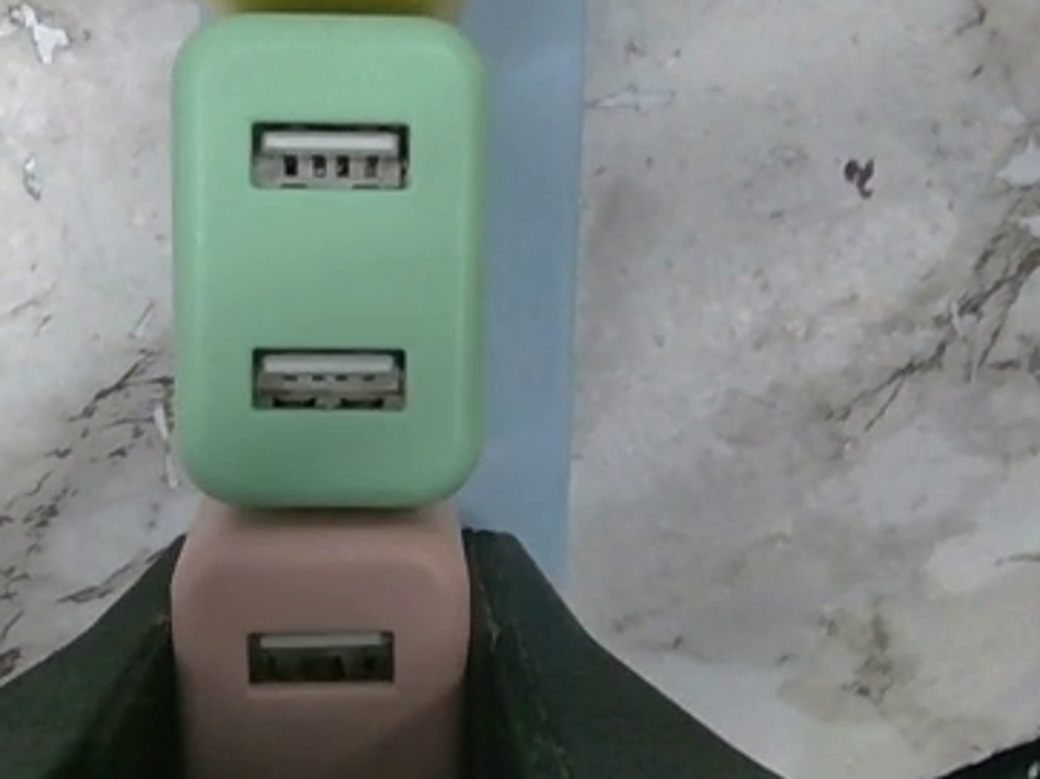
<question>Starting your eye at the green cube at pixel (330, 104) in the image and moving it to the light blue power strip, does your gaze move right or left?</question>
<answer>right</answer>
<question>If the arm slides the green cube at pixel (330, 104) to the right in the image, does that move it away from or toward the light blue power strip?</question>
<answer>toward</answer>
